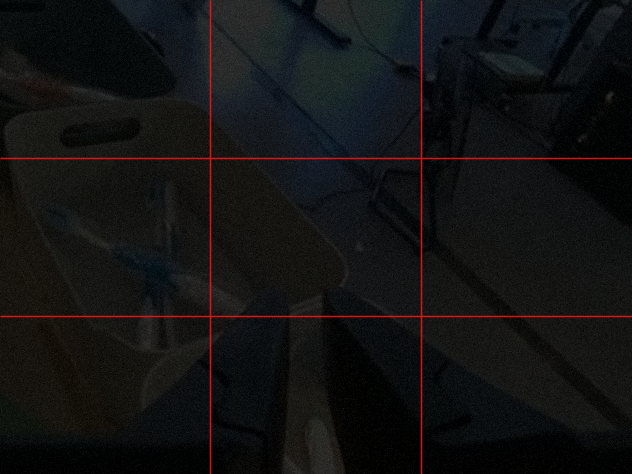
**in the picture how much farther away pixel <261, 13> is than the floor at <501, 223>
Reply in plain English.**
Roughly 0.85 metres farther from the camera.

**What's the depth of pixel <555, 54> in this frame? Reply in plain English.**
Around 3.19 metres.

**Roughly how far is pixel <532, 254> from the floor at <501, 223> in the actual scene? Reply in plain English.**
I get 0.16 metres.

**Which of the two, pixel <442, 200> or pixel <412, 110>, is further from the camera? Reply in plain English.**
I'd go with pixel <412, 110>.

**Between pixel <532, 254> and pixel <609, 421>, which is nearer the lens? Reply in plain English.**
Should be pixel <609, 421>.

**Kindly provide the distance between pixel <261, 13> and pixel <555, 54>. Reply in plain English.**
That's roughly 1.60 metres.

